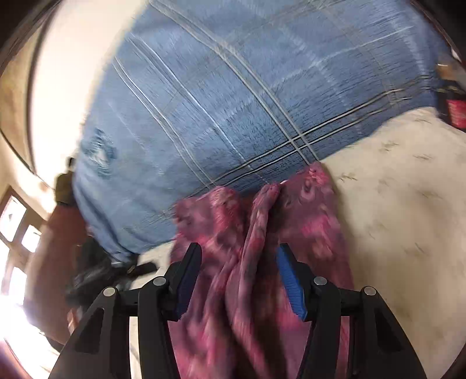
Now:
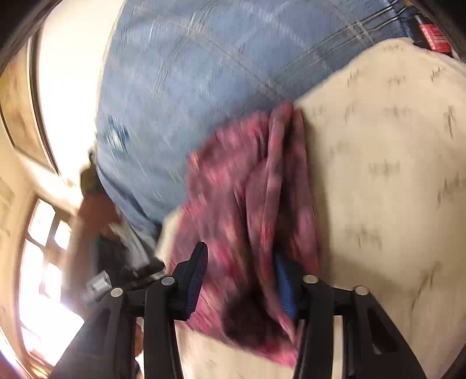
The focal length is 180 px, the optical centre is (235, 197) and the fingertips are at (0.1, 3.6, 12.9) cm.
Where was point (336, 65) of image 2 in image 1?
[367, 129]
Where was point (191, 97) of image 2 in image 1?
[202, 129]
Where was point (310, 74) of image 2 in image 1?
[344, 135]
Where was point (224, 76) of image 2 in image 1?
[251, 115]
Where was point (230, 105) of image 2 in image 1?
[248, 148]
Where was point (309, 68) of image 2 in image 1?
[344, 129]
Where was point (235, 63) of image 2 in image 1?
[267, 103]
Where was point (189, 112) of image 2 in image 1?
[195, 145]
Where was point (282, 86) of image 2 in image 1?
[312, 143]
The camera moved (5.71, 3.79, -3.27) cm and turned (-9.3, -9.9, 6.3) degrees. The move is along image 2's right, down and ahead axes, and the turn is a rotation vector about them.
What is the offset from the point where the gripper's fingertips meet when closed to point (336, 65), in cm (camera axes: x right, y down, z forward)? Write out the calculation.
Match in image 1: (367, 129)
Lens distortion: too large to triangulate
Depth ≈ 15.2 cm
Right of the camera ≈ 12.7 cm
Down from the camera ≈ -16.5 cm
From the fingertips = (right, down, depth) - fingertips = (12.7, -16.5, 15.2) - (0.1, 3.6, 12.9) = (12.6, -20.1, 2.3) cm
Between the fingers? no
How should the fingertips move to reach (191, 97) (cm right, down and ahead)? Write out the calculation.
Match in image 1: (202, 129)
Lens distortion: too large to triangulate
Depth ≈ 27.0 cm
Right of the camera ≈ -7.6 cm
Down from the camera ≈ -17.3 cm
From the fingertips = (right, down, depth) - fingertips = (-7.6, -17.3, 27.0) - (0.1, 3.6, 12.9) = (-7.7, -20.9, 14.1) cm
Between the fingers? no
